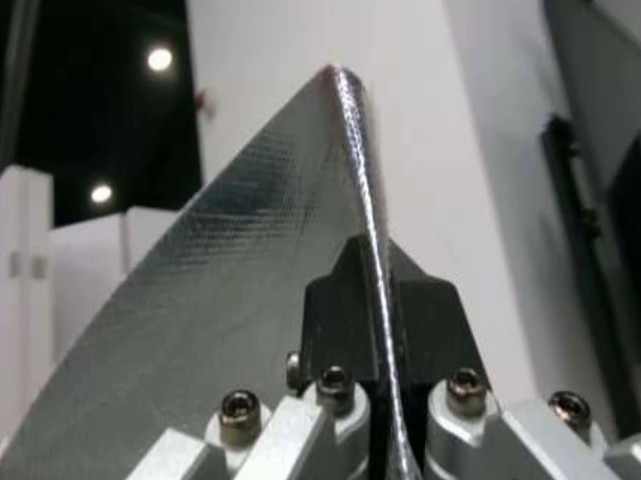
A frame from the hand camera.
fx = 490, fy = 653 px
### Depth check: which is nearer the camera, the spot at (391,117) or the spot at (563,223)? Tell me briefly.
It's the spot at (563,223).

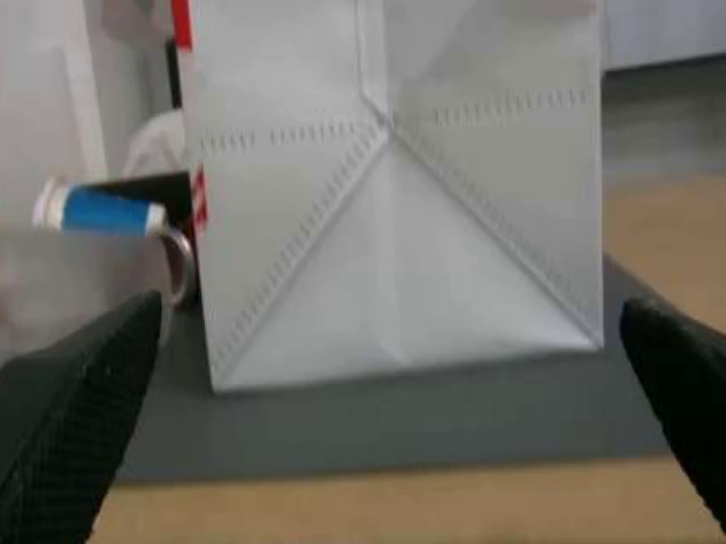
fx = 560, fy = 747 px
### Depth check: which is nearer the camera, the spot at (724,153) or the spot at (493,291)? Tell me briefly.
It's the spot at (493,291).

